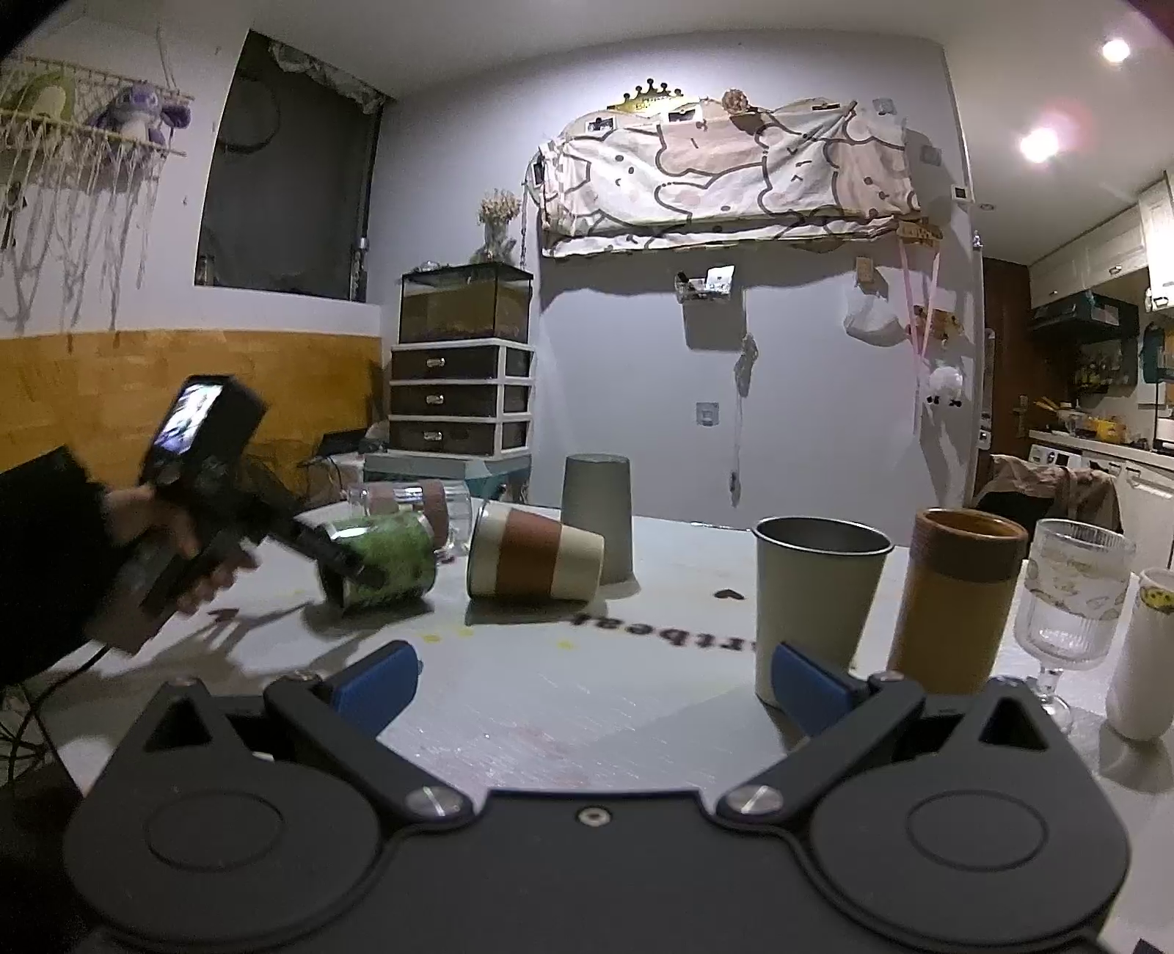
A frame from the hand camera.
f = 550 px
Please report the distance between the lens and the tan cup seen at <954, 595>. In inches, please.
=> ~9.5 in
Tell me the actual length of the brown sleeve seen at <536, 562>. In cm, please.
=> ~6.8 cm
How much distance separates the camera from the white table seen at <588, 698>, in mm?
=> ~313 mm
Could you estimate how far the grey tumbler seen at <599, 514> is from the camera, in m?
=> ~0.505 m
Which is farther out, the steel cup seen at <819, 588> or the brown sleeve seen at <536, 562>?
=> the brown sleeve
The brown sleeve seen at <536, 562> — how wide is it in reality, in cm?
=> ~4.6 cm
